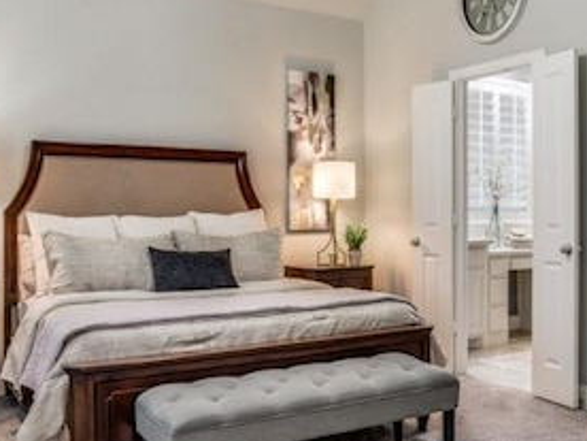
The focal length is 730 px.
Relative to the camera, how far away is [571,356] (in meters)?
4.20

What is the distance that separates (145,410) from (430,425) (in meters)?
1.71

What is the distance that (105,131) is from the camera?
16.9ft

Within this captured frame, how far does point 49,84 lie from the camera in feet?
16.3

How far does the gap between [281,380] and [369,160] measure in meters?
3.35

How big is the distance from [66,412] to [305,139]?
11.0 ft

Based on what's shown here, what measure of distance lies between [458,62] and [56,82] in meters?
2.79

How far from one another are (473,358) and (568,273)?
1.66 meters

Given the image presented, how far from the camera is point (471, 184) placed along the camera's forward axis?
21.8 feet

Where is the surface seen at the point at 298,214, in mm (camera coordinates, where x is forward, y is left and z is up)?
(5879, -56, 53)

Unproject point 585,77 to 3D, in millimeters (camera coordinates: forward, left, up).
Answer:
(4224, -1752, 852)

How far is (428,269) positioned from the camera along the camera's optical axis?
534cm

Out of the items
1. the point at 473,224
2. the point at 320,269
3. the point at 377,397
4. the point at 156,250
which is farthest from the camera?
the point at 473,224

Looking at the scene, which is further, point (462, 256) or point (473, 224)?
point (473, 224)

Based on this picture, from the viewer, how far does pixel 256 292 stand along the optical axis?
4.28 metres

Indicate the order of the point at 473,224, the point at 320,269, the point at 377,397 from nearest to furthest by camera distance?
the point at 377,397 < the point at 320,269 < the point at 473,224

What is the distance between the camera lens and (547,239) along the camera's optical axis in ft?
14.4

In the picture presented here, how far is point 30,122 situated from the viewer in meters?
4.91

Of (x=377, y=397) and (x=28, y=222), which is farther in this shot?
(x=28, y=222)

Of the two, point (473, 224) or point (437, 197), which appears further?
point (473, 224)

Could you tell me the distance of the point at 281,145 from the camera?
229 inches

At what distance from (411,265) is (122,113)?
95.1 inches

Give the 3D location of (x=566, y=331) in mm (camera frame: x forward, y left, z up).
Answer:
(4232, -1635, -659)
